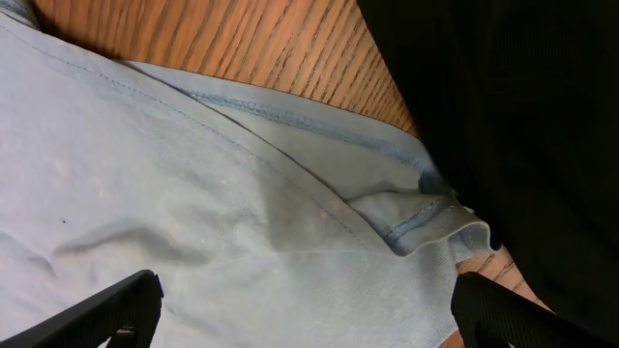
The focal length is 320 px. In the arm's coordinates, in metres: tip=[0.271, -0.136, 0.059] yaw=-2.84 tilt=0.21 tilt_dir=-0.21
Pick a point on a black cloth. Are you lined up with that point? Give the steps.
Black cloth: pixel (503, 115)
Where the gripper would land: (330, 204)
Offset right in the picture ≈ 0.070 m
Offset up in the picture ≈ 0.045 m
Picture right, in the arm's axes = (cos(yaw), sin(yaw)) = (cos(-2.84), sin(-2.84)) = (-0.955, -0.297)
Picture up, in the arm's axes = (-sin(yaw), cos(yaw)) = (0.297, -0.955)
Move = offset right × picture right + offset up × picture up = 0.070 × (-0.955, -0.297) + 0.045 × (0.297, -0.955) = (-0.053, -0.064) m
Target = tip + move = (0.271, -0.136) + (-0.053, -0.064) = (0.218, -0.200) m
Length of the move = √((-0.053)² + (-0.064)²) = 0.083 m
Lined up (within 0.02 m)? 0.083 ≥ 0.02, so no
